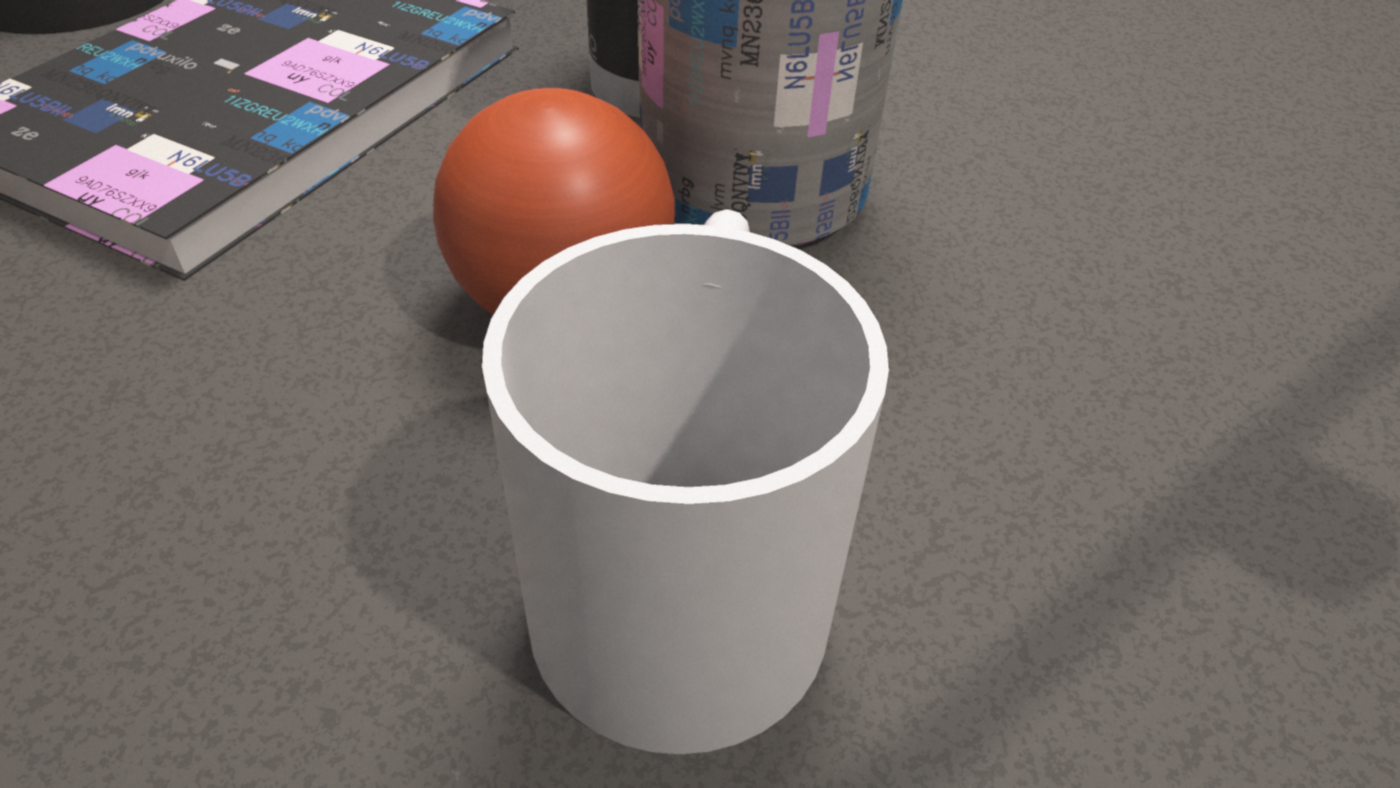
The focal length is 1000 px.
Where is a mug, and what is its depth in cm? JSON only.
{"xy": [688, 406], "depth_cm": 22.7}
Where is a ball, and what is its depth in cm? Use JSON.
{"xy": [541, 186], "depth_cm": 24.7}
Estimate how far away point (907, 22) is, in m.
0.444
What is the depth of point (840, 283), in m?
0.183
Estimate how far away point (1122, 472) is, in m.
0.263
